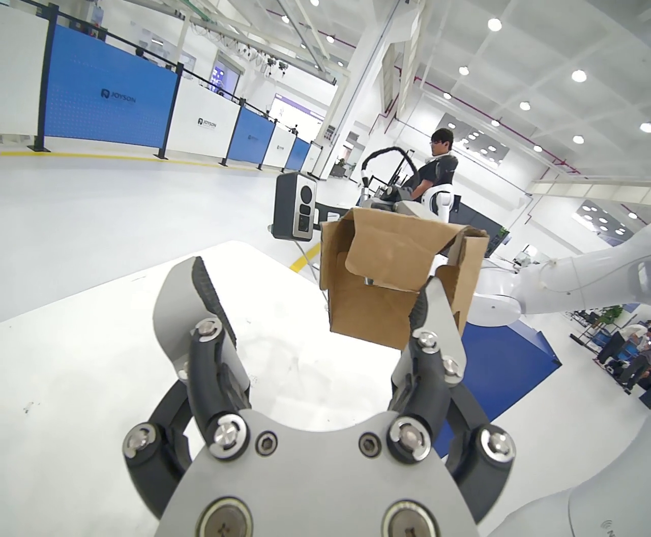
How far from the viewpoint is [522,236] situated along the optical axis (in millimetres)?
6605

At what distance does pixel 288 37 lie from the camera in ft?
18.057

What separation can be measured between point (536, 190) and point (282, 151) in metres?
6.956

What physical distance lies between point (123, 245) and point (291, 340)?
162.0 centimetres

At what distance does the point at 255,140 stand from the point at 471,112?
599.3cm

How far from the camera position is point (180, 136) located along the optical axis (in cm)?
323.7

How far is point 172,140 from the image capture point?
3171mm

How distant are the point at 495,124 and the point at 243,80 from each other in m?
6.752

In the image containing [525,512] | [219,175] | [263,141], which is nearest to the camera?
[525,512]

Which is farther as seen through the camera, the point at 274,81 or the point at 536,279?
the point at 274,81

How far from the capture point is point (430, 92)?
258.46 inches

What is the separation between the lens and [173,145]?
3.235 meters

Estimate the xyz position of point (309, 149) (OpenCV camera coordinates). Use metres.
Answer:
(-0.196, -3.336, 6.400)

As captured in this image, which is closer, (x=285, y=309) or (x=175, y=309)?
(x=175, y=309)

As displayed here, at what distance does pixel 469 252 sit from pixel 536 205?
8.840 m

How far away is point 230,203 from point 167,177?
30.12 inches

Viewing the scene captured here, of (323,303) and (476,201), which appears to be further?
(476,201)

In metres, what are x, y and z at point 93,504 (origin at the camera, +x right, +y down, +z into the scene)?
(-0.212, 0.217, 0.200)

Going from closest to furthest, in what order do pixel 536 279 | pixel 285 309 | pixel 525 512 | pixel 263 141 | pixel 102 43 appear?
pixel 525 512, pixel 536 279, pixel 285 309, pixel 102 43, pixel 263 141

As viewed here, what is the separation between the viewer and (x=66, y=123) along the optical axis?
2066 mm

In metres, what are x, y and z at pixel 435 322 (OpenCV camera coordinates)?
(0.048, 0.019, 0.098)

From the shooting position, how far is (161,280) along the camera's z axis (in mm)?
483

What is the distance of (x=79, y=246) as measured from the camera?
4.452ft
